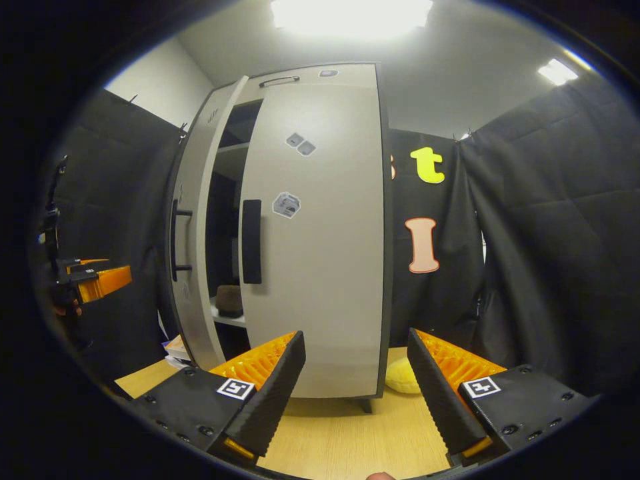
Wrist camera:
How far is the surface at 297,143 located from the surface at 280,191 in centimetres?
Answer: 9 centimetres.
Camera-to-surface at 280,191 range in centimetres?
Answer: 30 centimetres.
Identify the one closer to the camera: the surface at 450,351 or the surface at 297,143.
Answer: The surface at 450,351.
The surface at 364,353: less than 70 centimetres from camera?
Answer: Yep.
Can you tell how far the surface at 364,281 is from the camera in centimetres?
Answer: 31 centimetres.
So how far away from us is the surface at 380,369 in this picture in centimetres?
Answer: 30 centimetres.
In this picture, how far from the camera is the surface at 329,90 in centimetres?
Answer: 32 centimetres.
